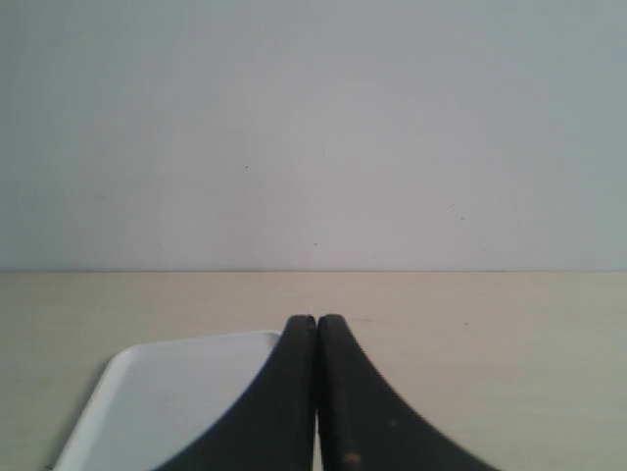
To reach the white tray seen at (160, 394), how far do I go left or right, up or down, forward or back in cm? Roughly is fine.
In the tool frame, the white tray is offset from the fingertips by 15 centimetres left, 26 centimetres down and 29 centimetres forward.
